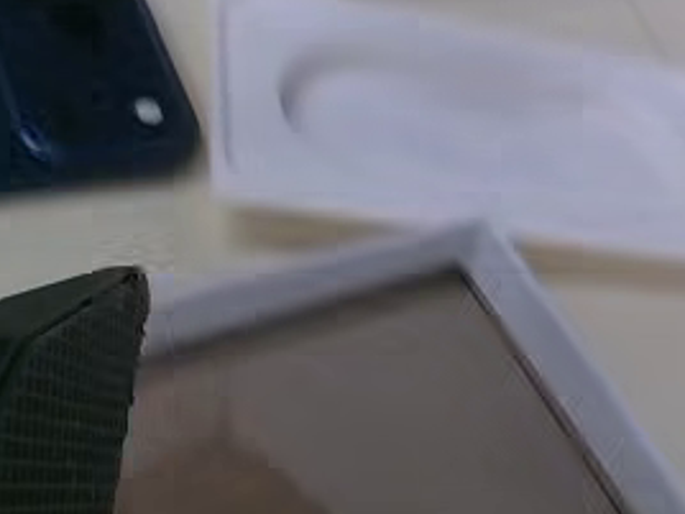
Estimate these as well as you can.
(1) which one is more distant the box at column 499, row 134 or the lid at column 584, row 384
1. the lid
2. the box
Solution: 2.
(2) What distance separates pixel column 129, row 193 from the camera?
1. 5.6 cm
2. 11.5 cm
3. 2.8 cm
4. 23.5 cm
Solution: 4.
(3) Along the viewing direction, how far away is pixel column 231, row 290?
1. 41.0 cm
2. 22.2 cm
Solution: 2.
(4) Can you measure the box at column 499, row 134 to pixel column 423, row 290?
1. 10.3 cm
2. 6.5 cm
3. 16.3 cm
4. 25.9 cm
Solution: 2.
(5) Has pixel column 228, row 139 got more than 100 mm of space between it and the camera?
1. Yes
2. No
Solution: 1.
